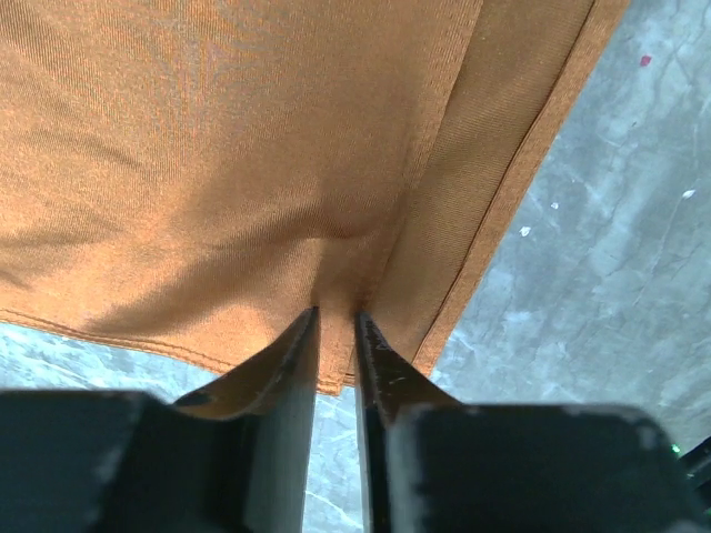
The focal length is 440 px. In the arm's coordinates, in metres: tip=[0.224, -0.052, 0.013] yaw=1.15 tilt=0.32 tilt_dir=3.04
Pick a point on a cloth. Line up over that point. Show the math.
Cloth: at (223, 167)
Where the gripper would land: (339, 308)
Gap right in the picture ≈ -0.033 m
Gap up in the picture ≈ 0.052 m
Picture right, in the arm's axes = (cos(yaw), sin(yaw)) = (cos(1.15), sin(1.15)) = (0.408, 0.913)
Picture up, in the arm's axes = (-sin(yaw), cos(yaw)) = (-0.913, 0.408)
Move = gap right × picture right + gap up × picture up = -0.033 × (0.408, 0.913) + 0.052 × (-0.913, 0.408) = (-0.061, -0.009) m
New position = tip + move = (0.224, -0.052) + (-0.061, -0.009) = (0.163, -0.061) m
Length of the move = √((-0.061)² + (-0.009)²) = 0.062 m
Lined up before the move (within 0.02 m)? 0.062 ≥ 0.02, so no
